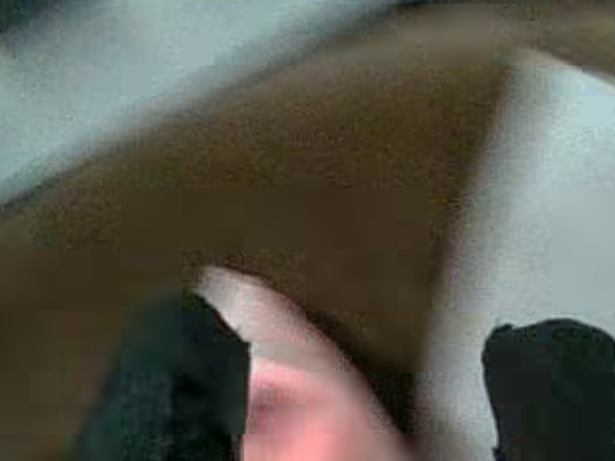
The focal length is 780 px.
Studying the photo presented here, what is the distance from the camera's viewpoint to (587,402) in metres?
0.073

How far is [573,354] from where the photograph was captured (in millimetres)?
82

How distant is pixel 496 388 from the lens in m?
0.097

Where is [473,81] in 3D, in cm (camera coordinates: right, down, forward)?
(9.2, -8.2, 43.6)

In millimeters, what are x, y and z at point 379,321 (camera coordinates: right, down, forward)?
(42, 53, 450)

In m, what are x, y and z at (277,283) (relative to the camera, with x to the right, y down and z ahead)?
(-0.018, 0.033, 0.472)

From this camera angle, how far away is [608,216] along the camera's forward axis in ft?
0.873

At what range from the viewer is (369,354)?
0.456 meters

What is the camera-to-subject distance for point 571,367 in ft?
0.260

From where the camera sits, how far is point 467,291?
1.077 ft

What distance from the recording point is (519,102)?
41.6cm

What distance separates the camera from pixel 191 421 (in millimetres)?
70
